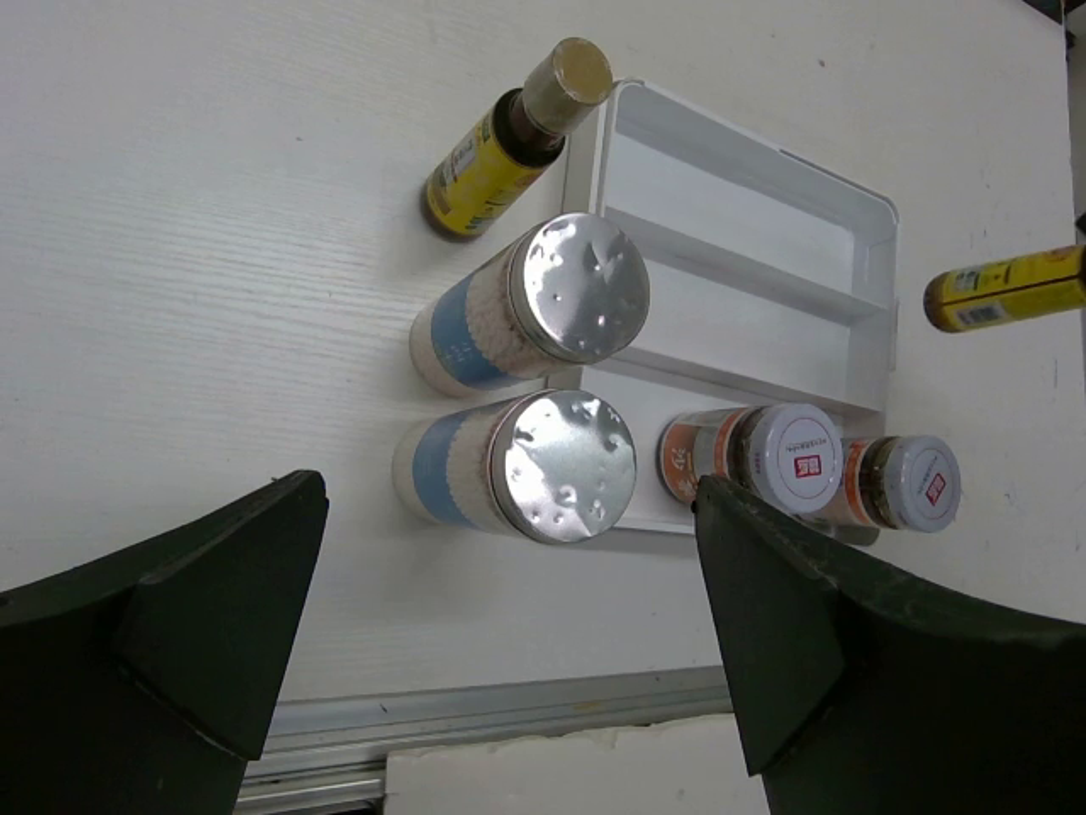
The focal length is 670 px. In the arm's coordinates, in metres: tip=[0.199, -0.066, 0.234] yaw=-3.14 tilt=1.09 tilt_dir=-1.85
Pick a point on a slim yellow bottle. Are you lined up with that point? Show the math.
Slim yellow bottle: at (518, 140)
Where the gripper would land if lowered straight down: (322, 495)
Gap right in the picture ≈ 0.057 m
Gap up in the picture ≈ 0.155 m
Picture right, in the arm's axes = (cos(yaw), sin(yaw)) = (cos(-3.14), sin(-3.14)) = (-1.000, -0.002)
Picture up, in the arm's axes = (-sin(yaw), cos(yaw)) = (0.002, -1.000)
Move = gap right · picture right + gap up · picture up = 0.057 · (-1.000, -0.002) + 0.155 · (0.002, -1.000) = (-0.057, -0.155) m
Target = tip + move = (0.199, -0.066) + (-0.057, -0.155) = (0.142, -0.221) m
Distance to move = √((-0.057)² + (-0.155)²) = 0.165 m
Lined up (within 0.02 m)? 0.165 ≥ 0.02, so no
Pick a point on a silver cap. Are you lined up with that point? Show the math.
Silver cap: at (564, 459)
Where the gripper would land if lowered straight down: (322, 495)
Gap right in the picture ≈ 0.059 m
Gap up in the picture ≈ 0.013 m
Picture right, in the arm's axes = (cos(yaw), sin(yaw)) = (cos(-3.14), sin(-3.14)) = (-1.000, -0.002)
Picture up, in the arm's axes = (-sin(yaw), cos(yaw)) = (0.002, -1.000)
Move = gap right · picture right + gap up · picture up = 0.059 · (-1.000, -0.002) + 0.013 · (0.002, -1.000) = (-0.059, -0.013) m
Target = tip + move = (0.199, -0.066) + (-0.059, -0.013) = (0.140, -0.079) m
Distance to move = √((-0.059)² + (-0.013)²) = 0.060 m
Lined up (within 0.02 m)? 0.060 ≥ 0.02, so no
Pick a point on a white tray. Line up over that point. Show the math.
White tray: at (767, 250)
Where the gripper would land if lowered straight down: (322, 495)
Gap right in the picture ≈ 0.311 m
Gap up in the picture ≈ 0.184 m
Picture right, in the arm's axes = (cos(yaw), sin(yaw)) = (cos(-3.14), sin(-3.14)) = (-1.000, -0.002)
Picture up, in the arm's axes = (-sin(yaw), cos(yaw)) = (0.002, -1.000)
Move = gap right · picture right + gap up · picture up = 0.311 · (-1.000, -0.002) + 0.184 · (0.002, -1.000) = (-0.311, -0.185) m
Target = tip + move = (0.199, -0.066) + (-0.311, -0.185) = (-0.112, -0.251) m
Distance to move = √((-0.311)² + (-0.185)²) = 0.362 m
Already lined up (within 0.02 m)? 0.362 ≥ 0.02, so no
